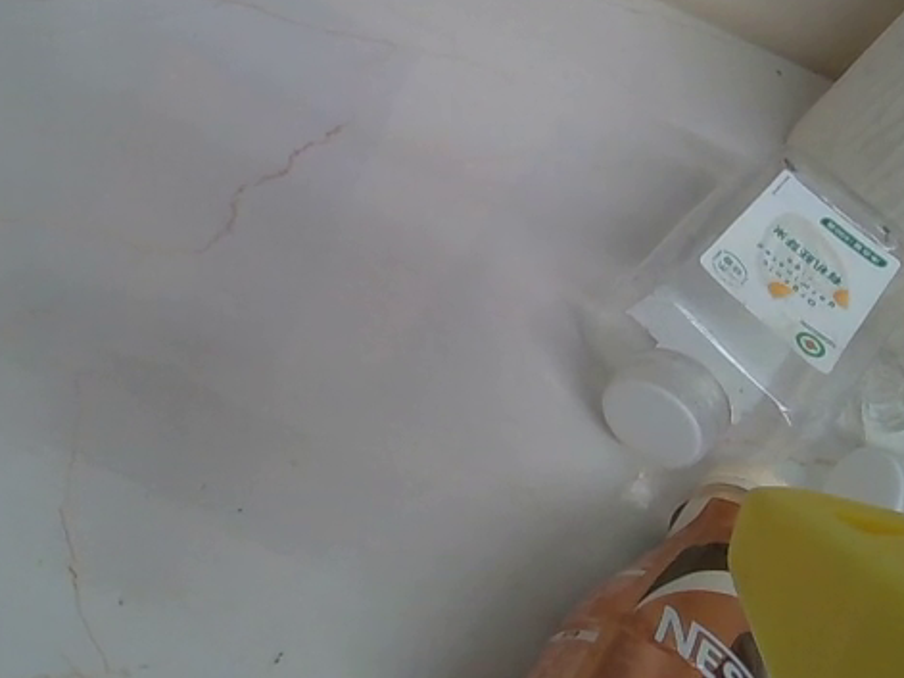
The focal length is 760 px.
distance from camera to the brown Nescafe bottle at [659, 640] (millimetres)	194
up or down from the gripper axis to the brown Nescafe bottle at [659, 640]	down
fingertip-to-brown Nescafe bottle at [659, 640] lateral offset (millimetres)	80 to the right
